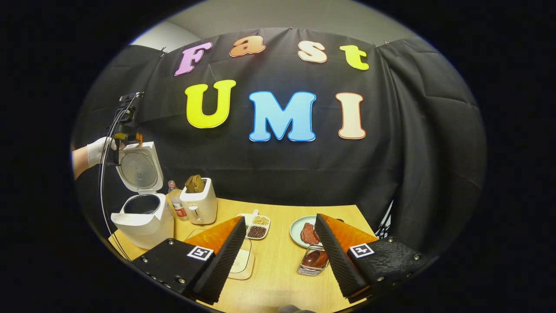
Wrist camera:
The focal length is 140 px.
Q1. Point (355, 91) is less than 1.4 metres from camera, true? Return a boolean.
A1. true

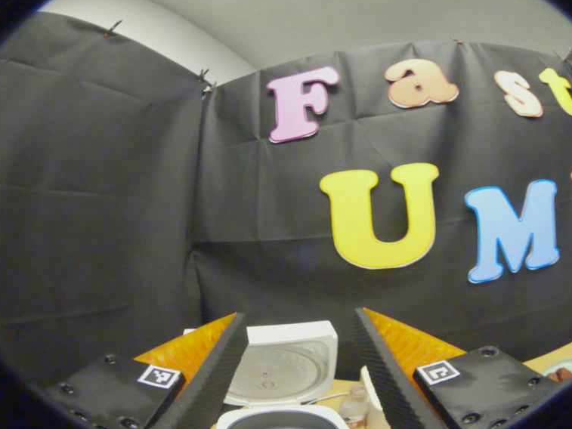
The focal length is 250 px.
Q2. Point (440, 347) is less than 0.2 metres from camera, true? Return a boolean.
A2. true

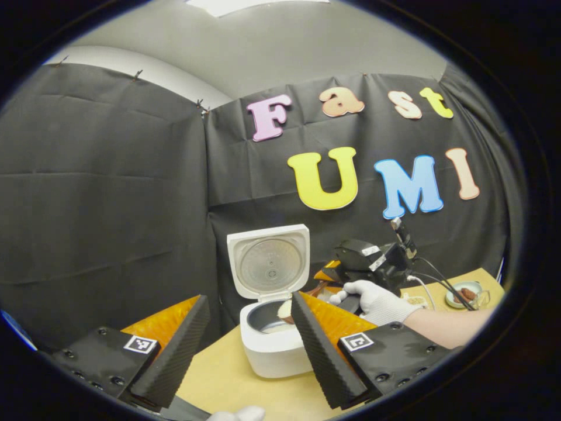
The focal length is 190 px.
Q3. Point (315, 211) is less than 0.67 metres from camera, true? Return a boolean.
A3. false

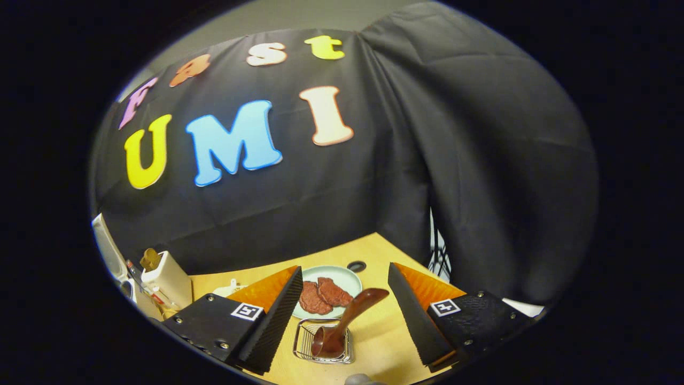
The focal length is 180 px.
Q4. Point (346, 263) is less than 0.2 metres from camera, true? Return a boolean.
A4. false

